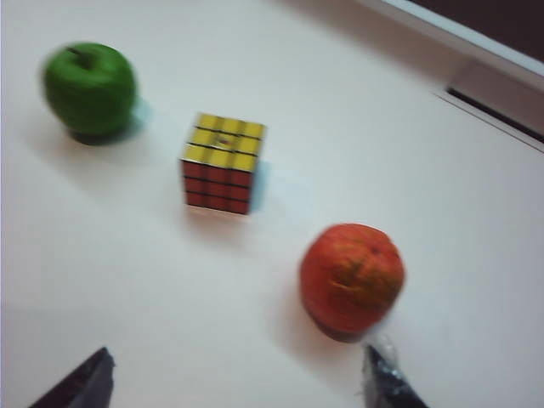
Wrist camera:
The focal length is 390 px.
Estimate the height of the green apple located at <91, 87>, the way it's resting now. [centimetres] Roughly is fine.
As it sits, the green apple located at <91, 87> is 9 centimeters tall.
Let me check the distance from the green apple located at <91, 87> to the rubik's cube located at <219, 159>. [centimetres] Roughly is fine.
The distance from the green apple located at <91, 87> to the rubik's cube located at <219, 159> is 14 centimeters.
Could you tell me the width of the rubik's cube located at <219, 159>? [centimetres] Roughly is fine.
The estimated width of the rubik's cube located at <219, 159> is 6 centimeters.
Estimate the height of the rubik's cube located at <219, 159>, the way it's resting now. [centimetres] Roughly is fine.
In this pose, the height of the rubik's cube located at <219, 159> is 6 centimeters.
